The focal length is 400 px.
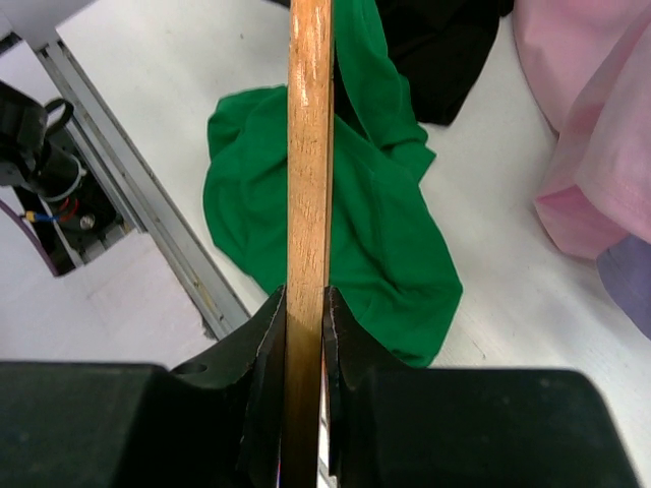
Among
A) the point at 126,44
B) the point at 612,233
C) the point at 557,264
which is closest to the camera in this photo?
the point at 612,233

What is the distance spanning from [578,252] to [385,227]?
18.3 cm

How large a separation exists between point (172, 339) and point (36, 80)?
484 millimetres

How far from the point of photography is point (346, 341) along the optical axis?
92 millimetres

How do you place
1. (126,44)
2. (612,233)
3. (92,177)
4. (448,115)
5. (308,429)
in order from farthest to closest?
(126,44), (92,177), (448,115), (612,233), (308,429)

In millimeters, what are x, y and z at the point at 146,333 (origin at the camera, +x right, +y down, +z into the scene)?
(-196, 92, 434)

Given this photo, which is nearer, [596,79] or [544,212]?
[596,79]

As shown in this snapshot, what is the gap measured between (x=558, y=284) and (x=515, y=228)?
2.69 inches

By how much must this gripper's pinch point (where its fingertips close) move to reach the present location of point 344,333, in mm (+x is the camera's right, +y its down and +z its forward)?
(11, 4, -53)

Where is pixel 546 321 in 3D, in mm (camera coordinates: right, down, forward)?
(209, 68, 373)

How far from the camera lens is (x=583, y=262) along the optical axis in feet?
1.262

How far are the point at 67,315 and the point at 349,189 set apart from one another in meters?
0.359

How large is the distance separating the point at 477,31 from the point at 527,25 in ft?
0.185

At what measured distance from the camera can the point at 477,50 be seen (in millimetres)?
479

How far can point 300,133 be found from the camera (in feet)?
0.338

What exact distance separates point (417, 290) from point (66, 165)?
0.437 m

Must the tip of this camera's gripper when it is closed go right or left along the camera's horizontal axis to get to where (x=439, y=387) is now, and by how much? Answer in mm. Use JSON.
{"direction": "right", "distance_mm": 16}

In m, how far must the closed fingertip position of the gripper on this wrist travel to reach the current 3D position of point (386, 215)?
0.243

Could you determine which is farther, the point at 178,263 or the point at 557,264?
the point at 178,263

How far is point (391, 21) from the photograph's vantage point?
0.502m

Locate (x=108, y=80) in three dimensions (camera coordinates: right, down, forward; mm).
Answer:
(-317, -247, 575)

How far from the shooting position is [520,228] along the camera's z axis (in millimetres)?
406

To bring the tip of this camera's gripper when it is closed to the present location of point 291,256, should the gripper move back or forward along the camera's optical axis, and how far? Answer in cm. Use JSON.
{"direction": "back", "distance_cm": 3.8}

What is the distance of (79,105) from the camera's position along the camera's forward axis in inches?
22.84

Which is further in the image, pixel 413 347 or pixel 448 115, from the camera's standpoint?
pixel 448 115

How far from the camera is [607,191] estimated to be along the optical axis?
208 mm

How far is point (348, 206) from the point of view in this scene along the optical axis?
0.394 m
